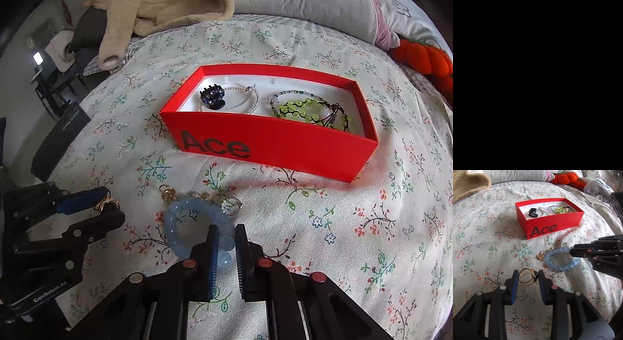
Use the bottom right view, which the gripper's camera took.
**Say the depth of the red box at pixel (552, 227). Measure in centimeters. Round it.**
About 19 centimeters.

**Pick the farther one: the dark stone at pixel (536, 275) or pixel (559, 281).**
I'd go with pixel (559, 281).

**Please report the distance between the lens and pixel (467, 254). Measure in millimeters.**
Roughly 136 millimeters from the viewpoint.

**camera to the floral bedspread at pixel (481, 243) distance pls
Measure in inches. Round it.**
About 6 inches.

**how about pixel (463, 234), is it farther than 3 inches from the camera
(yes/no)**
Yes

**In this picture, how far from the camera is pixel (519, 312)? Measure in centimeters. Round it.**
Looks like 10 centimeters.

